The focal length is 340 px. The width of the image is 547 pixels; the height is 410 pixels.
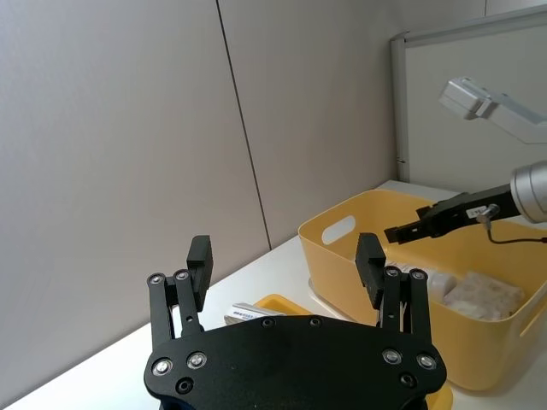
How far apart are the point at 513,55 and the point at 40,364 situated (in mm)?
949

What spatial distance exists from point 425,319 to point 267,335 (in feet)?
0.23

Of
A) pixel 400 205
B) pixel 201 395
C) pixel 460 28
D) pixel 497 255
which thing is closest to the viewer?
pixel 201 395

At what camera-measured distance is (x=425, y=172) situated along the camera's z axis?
2.922ft

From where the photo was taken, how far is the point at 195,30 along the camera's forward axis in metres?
0.51

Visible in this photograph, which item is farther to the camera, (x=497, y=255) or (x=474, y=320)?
(x=497, y=255)

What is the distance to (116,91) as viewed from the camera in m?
0.45

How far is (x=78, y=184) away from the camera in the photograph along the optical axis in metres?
0.44

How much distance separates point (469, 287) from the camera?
47.4 cm

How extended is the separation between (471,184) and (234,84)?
610mm

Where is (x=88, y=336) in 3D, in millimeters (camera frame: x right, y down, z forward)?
(-271, 193, 490)

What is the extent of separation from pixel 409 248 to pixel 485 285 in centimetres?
15.0

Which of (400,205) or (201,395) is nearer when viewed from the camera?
(201,395)

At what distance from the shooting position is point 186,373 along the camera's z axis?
111 mm

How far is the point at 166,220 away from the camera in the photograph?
0.55 metres

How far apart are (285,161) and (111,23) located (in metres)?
0.40

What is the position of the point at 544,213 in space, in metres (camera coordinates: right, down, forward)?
(0.248, 0.007, 0.304)

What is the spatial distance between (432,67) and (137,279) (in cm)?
77.6

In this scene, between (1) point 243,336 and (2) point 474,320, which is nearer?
(1) point 243,336

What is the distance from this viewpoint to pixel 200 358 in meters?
0.12

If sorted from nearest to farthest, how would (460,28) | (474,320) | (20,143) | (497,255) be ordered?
1. (474,320)
2. (20,143)
3. (497,255)
4. (460,28)

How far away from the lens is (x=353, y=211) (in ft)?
2.00

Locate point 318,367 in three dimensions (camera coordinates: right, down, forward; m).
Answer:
(0.015, 0.054, 0.111)
